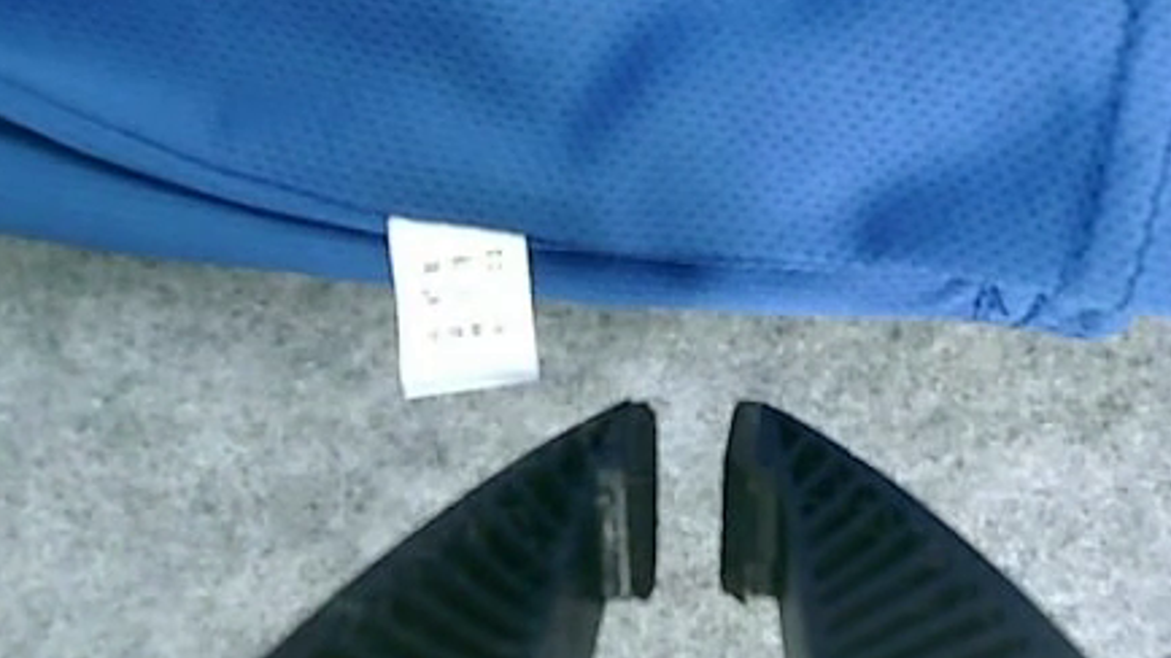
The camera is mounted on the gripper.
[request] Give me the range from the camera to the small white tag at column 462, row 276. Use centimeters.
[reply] about 13.2 centimeters
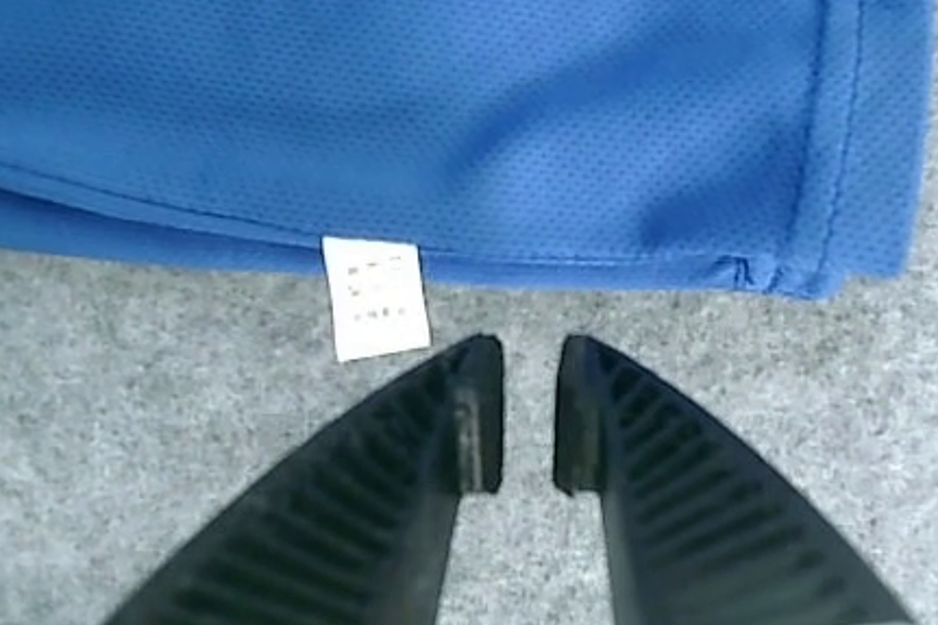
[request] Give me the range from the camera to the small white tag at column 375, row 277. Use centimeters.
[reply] about 16.4 centimeters
